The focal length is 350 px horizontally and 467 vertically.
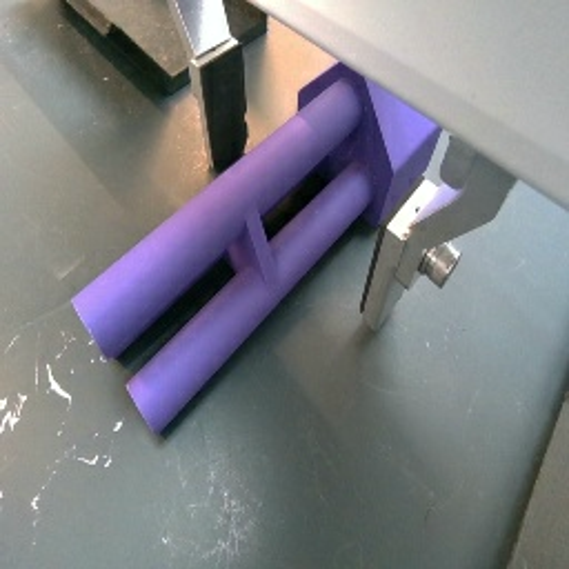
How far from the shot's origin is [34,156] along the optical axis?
0.164m

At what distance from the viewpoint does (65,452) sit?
4.30 inches

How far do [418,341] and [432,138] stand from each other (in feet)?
0.220

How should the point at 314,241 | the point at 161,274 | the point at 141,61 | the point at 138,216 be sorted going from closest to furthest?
the point at 161,274, the point at 314,241, the point at 138,216, the point at 141,61

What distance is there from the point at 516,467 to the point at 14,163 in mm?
227

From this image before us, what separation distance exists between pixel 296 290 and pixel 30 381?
9.8cm

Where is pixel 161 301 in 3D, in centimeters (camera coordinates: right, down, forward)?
(-3.3, 0.4, 9.9)

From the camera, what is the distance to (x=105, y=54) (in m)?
0.203

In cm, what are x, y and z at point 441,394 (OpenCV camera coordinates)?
(6.0, 3.0, 12.6)

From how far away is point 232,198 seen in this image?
106 millimetres

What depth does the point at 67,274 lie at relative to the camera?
13.7 cm

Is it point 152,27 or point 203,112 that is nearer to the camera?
point 203,112

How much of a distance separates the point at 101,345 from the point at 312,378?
7.0 centimetres

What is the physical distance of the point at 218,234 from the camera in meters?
0.105

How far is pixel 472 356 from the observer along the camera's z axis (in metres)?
0.133

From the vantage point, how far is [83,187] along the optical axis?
0.515ft

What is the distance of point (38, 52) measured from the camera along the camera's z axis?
0.200 m

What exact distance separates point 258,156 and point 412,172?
0.077 meters

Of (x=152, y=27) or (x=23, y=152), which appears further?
(x=152, y=27)

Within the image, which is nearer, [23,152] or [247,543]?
[247,543]

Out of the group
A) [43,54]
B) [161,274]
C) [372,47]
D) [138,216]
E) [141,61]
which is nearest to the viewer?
[372,47]

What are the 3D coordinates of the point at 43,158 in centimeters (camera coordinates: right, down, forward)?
(-11.2, -4.5, 16.4)

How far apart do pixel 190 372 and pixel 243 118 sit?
0.356 ft
